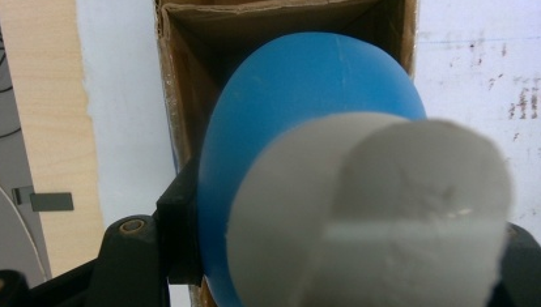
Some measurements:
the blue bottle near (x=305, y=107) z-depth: 7 cm.
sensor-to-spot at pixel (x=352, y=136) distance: 6 cm.
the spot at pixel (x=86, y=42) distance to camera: 27 cm.
